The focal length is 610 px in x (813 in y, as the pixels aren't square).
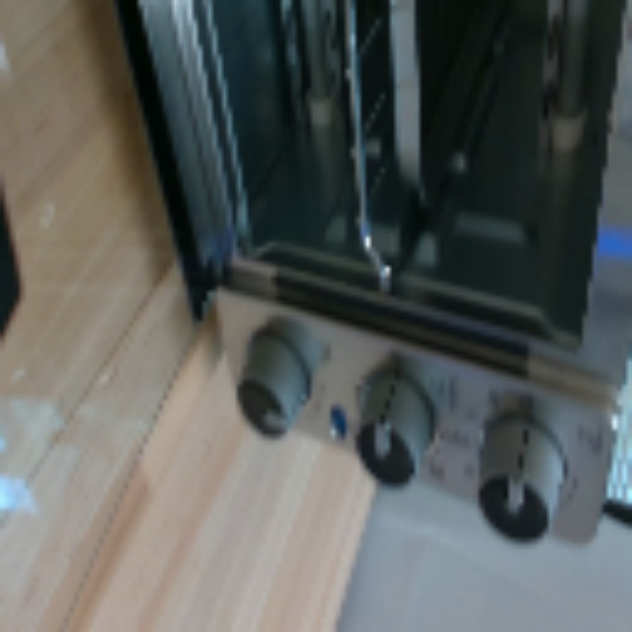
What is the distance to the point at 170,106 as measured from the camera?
0.265 metres

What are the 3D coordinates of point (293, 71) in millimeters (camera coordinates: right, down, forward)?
(-13, -104, 351)

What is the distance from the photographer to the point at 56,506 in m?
0.264

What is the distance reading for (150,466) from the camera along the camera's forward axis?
321 mm

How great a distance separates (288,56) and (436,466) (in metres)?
0.187

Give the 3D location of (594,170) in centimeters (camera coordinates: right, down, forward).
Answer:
(13.7, -5.3, 30.2)

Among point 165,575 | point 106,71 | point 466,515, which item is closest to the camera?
point 106,71

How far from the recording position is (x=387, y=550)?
731 mm

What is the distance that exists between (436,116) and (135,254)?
0.162m

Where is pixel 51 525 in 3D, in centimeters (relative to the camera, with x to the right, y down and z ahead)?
(-11.3, 6.8, 26.3)

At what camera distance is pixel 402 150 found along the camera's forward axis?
0.906 ft

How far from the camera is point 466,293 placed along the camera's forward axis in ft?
0.902

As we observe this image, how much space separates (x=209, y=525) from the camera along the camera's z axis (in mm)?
383

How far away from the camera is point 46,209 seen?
0.240 meters

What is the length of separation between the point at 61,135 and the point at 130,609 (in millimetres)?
185

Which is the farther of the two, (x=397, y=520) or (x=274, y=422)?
(x=397, y=520)

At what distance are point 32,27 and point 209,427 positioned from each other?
0.197 metres

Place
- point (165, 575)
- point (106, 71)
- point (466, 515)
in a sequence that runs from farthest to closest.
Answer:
point (466, 515), point (165, 575), point (106, 71)

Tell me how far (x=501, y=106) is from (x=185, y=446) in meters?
0.229

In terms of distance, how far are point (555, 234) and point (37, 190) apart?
22.3 centimetres

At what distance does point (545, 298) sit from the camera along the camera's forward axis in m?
0.266

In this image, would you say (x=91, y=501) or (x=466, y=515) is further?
(x=466, y=515)

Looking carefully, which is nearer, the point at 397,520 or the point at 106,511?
the point at 106,511
